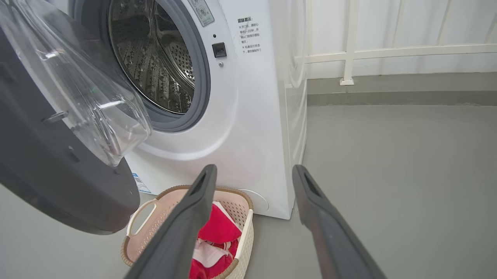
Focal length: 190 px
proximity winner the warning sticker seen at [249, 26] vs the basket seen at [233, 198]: warning sticker
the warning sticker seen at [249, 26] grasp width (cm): 3
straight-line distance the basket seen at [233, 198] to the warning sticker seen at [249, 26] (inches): 15
